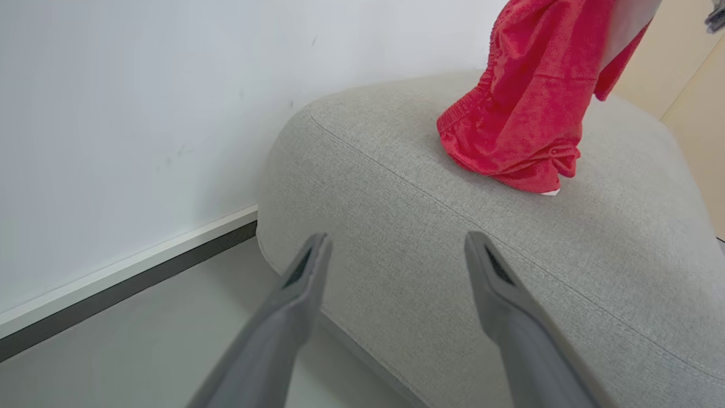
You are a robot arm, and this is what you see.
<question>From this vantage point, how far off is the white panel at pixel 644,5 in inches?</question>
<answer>About 8.9 inches.</answer>
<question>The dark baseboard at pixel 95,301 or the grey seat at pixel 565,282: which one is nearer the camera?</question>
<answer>The grey seat.</answer>
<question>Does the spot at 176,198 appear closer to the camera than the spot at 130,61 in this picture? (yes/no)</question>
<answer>No.</answer>
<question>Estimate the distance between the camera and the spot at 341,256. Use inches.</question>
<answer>About 14.4 inches.</answer>
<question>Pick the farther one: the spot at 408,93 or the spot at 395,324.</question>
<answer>The spot at 408,93.</answer>
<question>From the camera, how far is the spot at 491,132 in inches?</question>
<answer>About 11.8 inches.</answer>
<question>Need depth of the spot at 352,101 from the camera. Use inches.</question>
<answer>About 15.9 inches.</answer>
